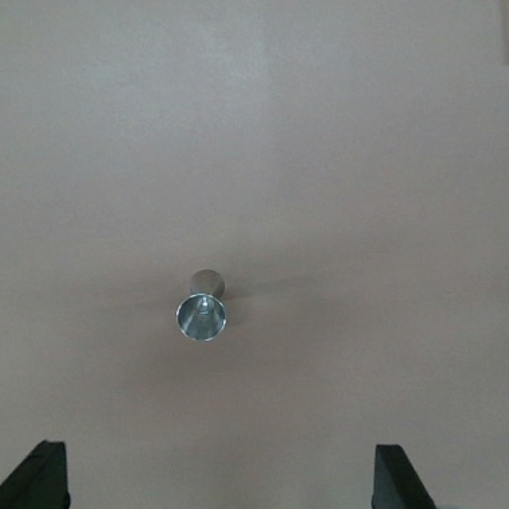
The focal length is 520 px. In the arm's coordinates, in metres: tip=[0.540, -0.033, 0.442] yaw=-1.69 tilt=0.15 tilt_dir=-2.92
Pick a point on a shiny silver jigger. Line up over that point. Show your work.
Shiny silver jigger: at (202, 319)
Spot straight below the gripper: (227, 219)
Error right in the image ≈ -0.027 m
Error up in the image ≈ -0.081 m
Image right, in the arm's axes = (cos(yaw), sin(yaw)) = (cos(-1.69), sin(-1.69)) = (-0.119, -0.993)
Image up, in the arm's axes = (-sin(yaw), cos(yaw)) = (0.993, -0.119)
Move = error right × image right + error up × image up = -0.027 × (-0.119, -0.993) + (-0.081) × (0.993, -0.119) = (-0.077, 0.036) m
Goal = tip + move = (0.540, -0.033) + (-0.077, 0.036) = (0.463, 0.003) m
Distance to move = √((-0.077)² + 0.036²) = 0.085 m
Lined up to begin with (within 0.02 m)? 0.085 ≥ 0.02, so no
